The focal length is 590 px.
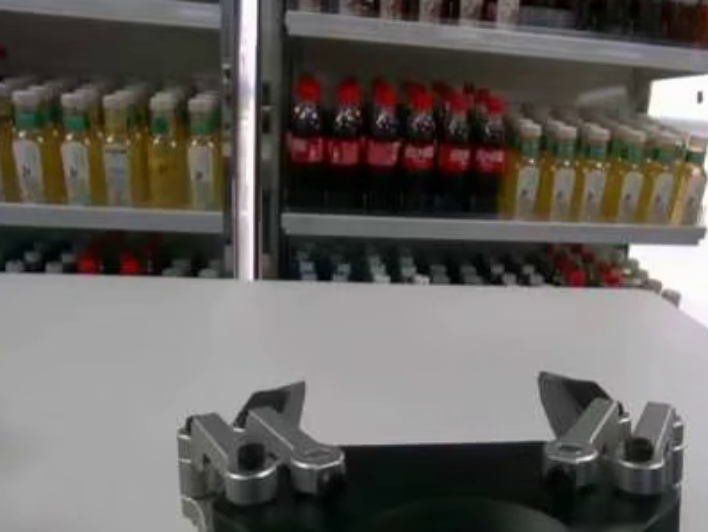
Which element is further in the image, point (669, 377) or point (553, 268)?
point (553, 268)

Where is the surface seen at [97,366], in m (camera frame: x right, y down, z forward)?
(-0.181, 0.072, 0.434)

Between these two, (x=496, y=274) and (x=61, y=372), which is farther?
(x=496, y=274)

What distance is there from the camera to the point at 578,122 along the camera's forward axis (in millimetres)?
1202

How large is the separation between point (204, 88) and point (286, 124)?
0.36 meters

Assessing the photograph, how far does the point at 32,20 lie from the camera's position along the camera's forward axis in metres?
1.29

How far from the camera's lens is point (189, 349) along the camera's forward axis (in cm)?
46.5

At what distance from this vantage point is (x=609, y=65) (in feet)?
4.65

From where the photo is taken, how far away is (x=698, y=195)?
1160 mm

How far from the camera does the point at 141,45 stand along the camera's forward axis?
4.371 ft

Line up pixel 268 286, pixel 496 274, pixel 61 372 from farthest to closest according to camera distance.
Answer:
pixel 496 274 > pixel 268 286 > pixel 61 372

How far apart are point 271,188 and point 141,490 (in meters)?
0.77

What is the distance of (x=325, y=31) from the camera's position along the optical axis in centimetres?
104.8

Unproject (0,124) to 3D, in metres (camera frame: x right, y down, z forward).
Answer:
(-0.617, -0.249, 1.082)

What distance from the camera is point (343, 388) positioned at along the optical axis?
42.2 cm

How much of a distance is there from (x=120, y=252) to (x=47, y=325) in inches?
30.82

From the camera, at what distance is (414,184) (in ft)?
3.73

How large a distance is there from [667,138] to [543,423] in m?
0.98

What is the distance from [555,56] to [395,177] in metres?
0.38

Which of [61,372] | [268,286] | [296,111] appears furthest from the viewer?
[296,111]

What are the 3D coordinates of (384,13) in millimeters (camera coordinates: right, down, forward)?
(57, -462, 1063)

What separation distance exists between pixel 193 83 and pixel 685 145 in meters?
1.08

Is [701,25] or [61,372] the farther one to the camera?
[701,25]
